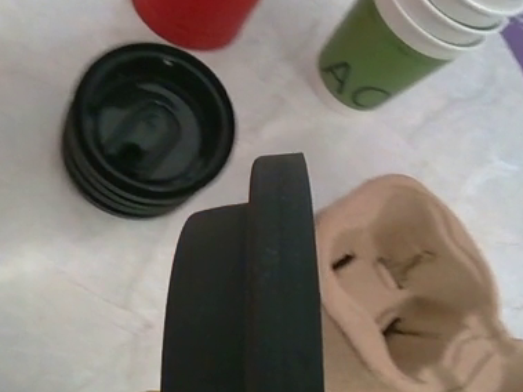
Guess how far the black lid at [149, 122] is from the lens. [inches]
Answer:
12.0
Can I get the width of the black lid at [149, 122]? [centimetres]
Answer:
8.5
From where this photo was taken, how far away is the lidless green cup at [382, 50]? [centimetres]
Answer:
36.0
